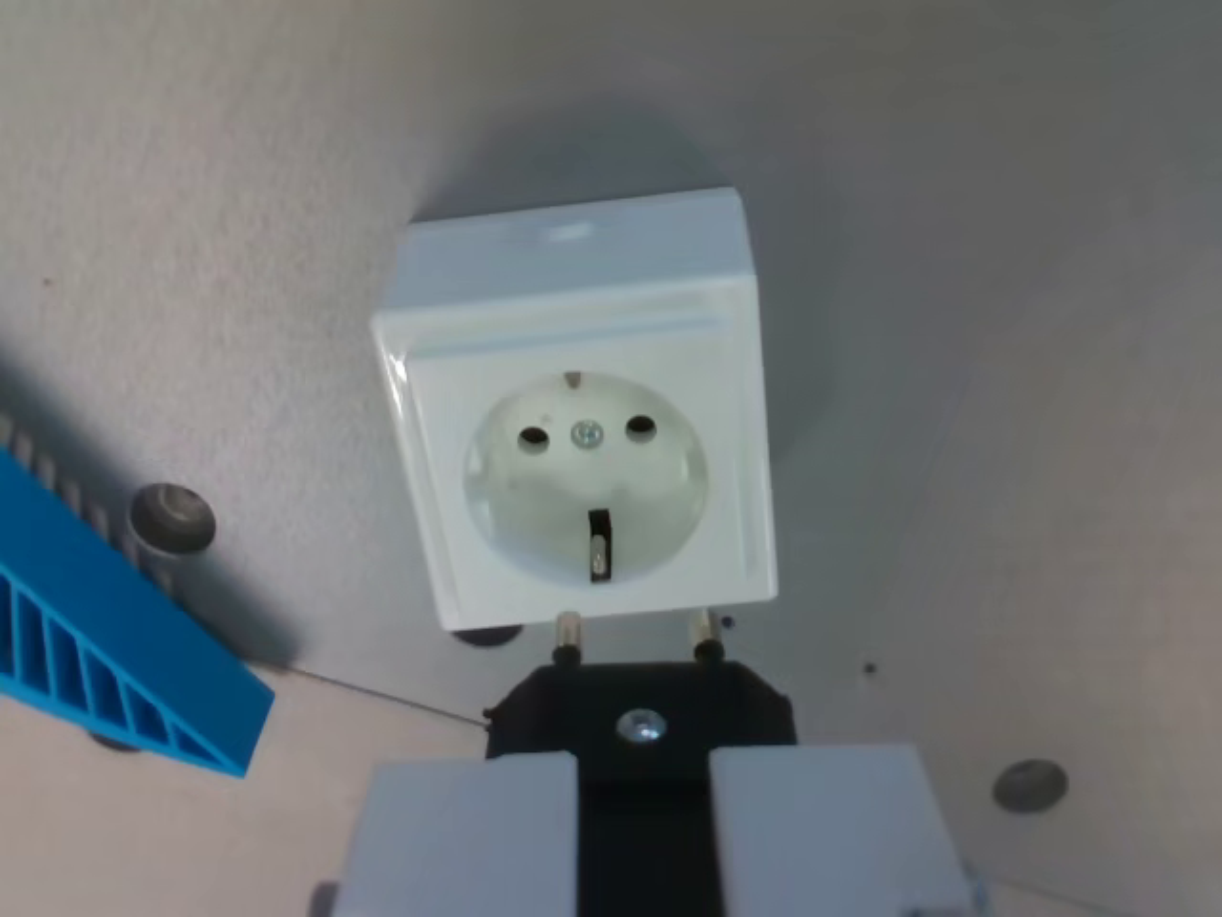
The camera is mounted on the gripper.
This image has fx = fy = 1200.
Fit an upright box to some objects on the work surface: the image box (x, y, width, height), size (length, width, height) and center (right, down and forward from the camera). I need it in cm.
white power socket: [372, 189, 405, 441]; [5.8, 5.7, 4.9]; [-0.4, -1.0, 20.7] cm

